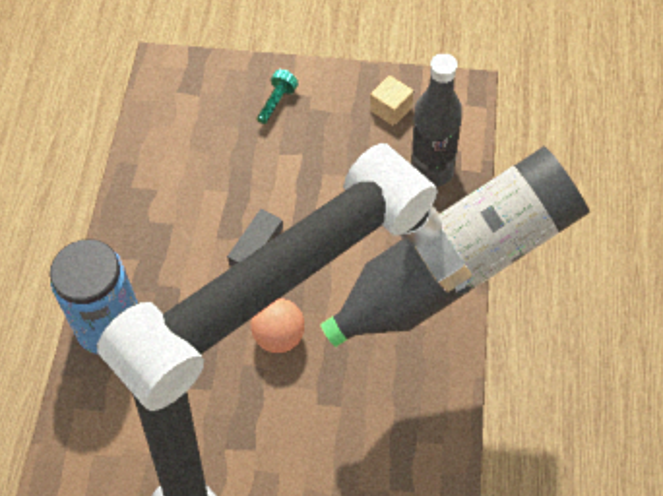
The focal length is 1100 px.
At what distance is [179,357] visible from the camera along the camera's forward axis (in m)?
0.807

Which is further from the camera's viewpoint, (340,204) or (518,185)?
(518,185)

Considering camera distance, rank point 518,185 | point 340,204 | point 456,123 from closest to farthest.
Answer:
point 340,204 < point 518,185 < point 456,123

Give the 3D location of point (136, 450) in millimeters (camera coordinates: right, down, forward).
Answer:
(-227, 236, 1310)

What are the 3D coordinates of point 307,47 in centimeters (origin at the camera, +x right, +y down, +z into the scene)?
(-5.5, -45.6, 247.4)

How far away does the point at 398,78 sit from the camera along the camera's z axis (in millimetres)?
1561

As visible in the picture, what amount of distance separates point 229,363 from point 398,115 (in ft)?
1.367

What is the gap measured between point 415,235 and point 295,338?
0.354 metres

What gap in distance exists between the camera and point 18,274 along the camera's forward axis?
2213 mm

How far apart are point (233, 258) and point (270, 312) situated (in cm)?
11.5

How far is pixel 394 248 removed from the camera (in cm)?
118.9

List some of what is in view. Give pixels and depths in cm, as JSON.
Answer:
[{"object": "block", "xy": [256, 235], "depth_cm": 141.5}, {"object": "bottle", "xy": [479, 239], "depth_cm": 115.4}, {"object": "ball", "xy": [278, 326], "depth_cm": 131.4}, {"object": "bolt", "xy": [280, 88], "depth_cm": 152.4}]

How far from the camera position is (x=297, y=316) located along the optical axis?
4.359 feet

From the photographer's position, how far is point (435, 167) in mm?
1430

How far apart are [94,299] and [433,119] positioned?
458mm

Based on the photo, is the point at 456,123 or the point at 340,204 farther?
the point at 456,123

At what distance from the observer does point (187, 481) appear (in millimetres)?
1020

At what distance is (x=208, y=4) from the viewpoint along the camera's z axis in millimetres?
2539
